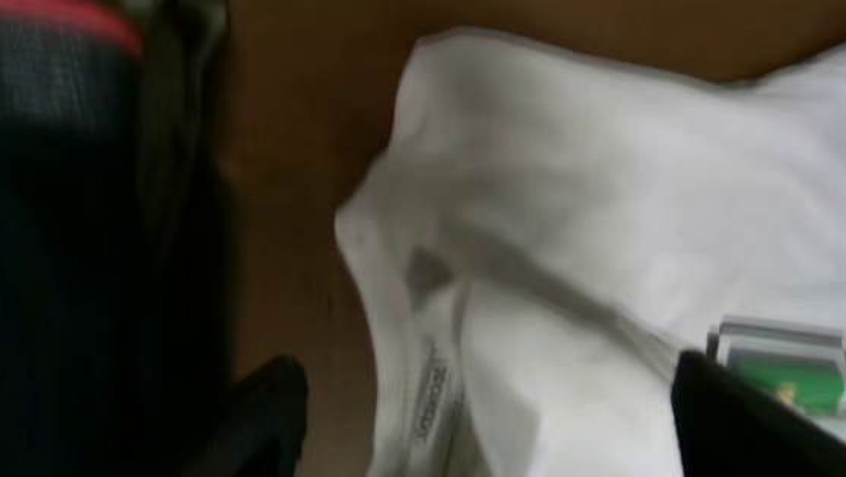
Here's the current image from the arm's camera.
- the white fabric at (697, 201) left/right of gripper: right
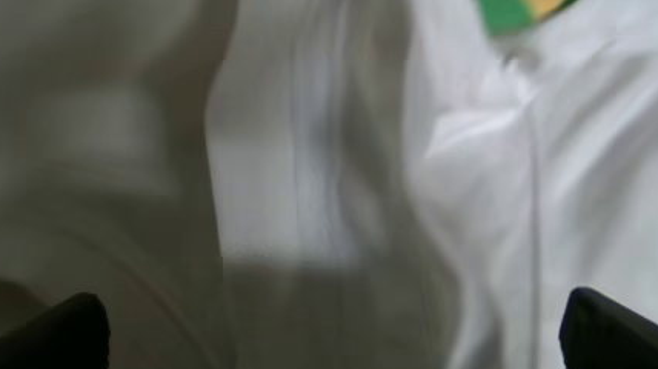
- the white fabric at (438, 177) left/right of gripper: right
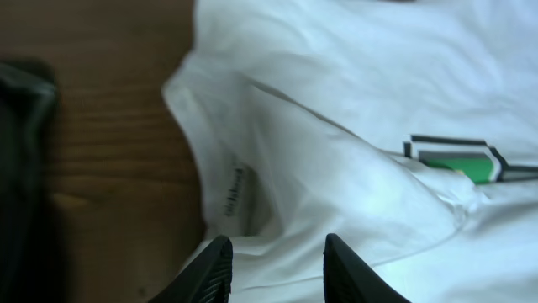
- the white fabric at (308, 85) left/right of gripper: right
